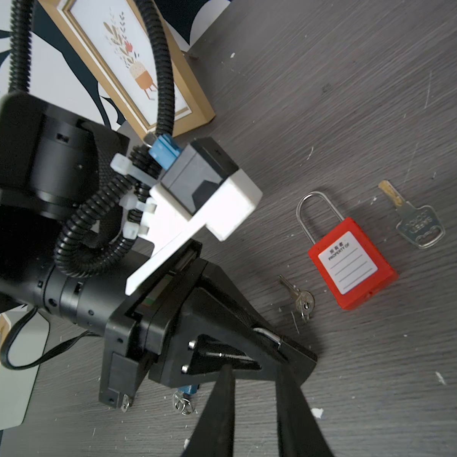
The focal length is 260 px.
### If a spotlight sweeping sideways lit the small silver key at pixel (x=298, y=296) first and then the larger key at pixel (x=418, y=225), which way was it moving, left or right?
Right

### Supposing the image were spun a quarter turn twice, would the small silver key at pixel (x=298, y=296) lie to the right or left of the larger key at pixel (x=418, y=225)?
Right

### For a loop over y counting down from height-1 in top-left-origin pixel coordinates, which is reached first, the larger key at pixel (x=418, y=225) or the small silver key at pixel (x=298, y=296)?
The small silver key

